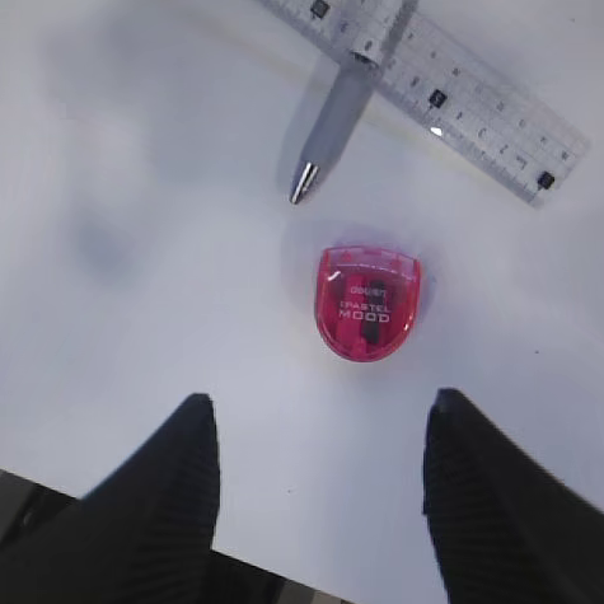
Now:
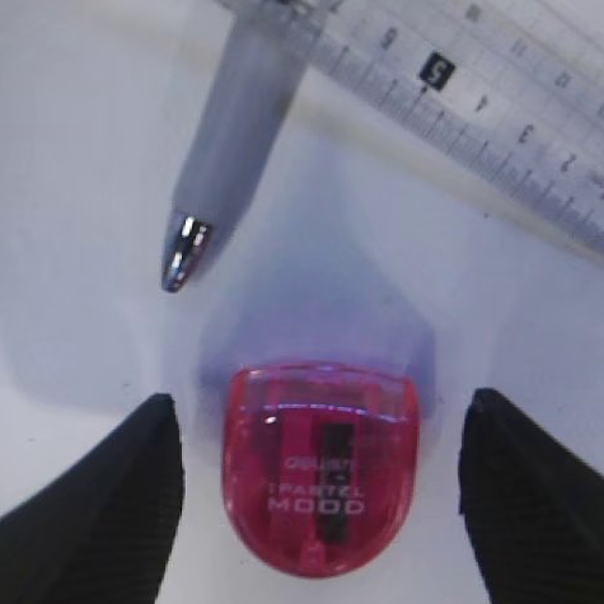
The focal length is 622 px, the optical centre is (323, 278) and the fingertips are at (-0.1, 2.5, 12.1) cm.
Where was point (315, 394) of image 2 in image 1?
[366, 260]
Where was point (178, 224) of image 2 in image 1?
[302, 166]
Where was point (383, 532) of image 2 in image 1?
[398, 336]
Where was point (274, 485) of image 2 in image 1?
[342, 302]
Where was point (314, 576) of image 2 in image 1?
[360, 360]
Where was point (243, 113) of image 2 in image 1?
[341, 111]
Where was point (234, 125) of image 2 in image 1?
[336, 116]
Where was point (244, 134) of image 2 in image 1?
[340, 121]
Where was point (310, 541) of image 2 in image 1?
[359, 337]
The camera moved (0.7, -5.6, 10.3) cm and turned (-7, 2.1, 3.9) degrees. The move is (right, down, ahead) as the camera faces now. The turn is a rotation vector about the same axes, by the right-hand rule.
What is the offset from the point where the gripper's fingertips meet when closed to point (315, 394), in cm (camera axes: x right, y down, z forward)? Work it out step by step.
Same point in image 1: (366, 260)
Lens distortion: small
Corrected for the turn = (366, 260) rotated by (7, -2.1, -3.9) degrees = (340, 181)
Disparity in y = 181 - 394 = -213 px
Pixels from centre = 181 - 278 = -97 px
Depth = (focal length × move down - pixels from centre × move ahead) / disparity = (622 × (-5.6) - (-97) × 10.3) / (-213) = (-3483.2 - (-999.1)) / (-213) = -2484.1 / (-213) = 11.7 cm
Right of the camera = (x - centre x) × depth / focal length = (315 - 323) × 11.7 / 622 = -0.2 cm
Down from the camera = (y - centre y) × depth / focal length = (394 - 278) × 11.7 / 622 = 2.2 cm
From the fingertips = (right, down, depth) - fingertips = (-0.2, 2.2, 11.7) - (-0.1, 2.5, 12.1) = (-0.1, -0.3, -0.4) cm
Between the fingers? yes
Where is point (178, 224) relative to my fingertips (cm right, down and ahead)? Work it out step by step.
Same point in image 1: (302, 166)
Lens distortion: small
Corrected for the turn = (302, 166) rotated by (7, -2.1, -3.9) degrees = (268, 88)
Disparity in y = 88 - 224 = -136 px
Pixels from centre = 88 - 278 = -190 px
Depth = (focal length × move down - pixels from centre × move ahead) / disparity = (622 × (-5.6) - (-190) × 10.3) / (-136) = (-3483.2 - (-1957)) / (-136) = -1526.2 / (-136) = 11.2 cm
Right of the camera = (x - centre x) × depth / focal length = (178 - 323) × 11.2 / 622 = -2.6 cm
Down from the camera = (y - centre y) × depth / focal length = (224 - 278) × 11.2 / 622 = -1.0 cm
From the fingertips = (right, down, depth) - fingertips = (-2.6, -1.0, 11.2) - (-0.1, 2.5, 12.1) = (-2.5, -3.5, -0.9) cm
Between the fingers? no
